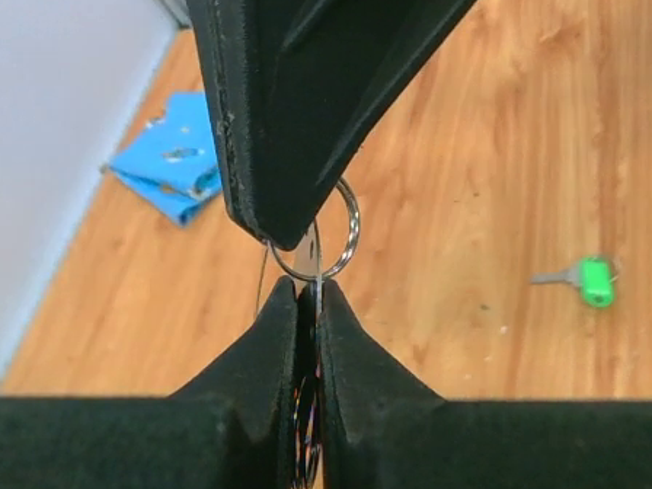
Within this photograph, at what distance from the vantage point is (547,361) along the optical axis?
1.554 ft

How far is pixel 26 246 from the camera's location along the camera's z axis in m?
0.793

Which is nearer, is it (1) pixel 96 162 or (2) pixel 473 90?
(2) pixel 473 90

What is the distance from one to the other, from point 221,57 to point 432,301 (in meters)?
0.449

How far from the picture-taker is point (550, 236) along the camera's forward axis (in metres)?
0.524

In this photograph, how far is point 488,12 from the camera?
696 mm

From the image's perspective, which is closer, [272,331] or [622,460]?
[622,460]

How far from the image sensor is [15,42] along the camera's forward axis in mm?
774

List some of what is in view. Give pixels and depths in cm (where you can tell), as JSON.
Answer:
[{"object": "round metal keyring", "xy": [354, 235]}, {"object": "light-blue cloth", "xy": [172, 159], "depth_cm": 77.5}, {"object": "green-headed key", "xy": [594, 281], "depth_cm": 47.6}]

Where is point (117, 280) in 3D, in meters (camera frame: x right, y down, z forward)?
(-0.246, 0.041, 0.737)

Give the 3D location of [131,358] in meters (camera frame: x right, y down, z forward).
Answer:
(-0.204, 0.119, 0.661)

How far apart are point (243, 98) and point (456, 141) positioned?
0.537 m

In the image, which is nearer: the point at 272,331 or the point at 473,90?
the point at 272,331

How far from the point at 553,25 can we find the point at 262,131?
2.044ft

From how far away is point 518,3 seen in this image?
2.241 ft

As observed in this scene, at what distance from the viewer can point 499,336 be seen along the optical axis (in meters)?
0.499

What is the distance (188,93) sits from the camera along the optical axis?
0.860 metres

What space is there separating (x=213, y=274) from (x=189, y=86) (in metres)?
0.343
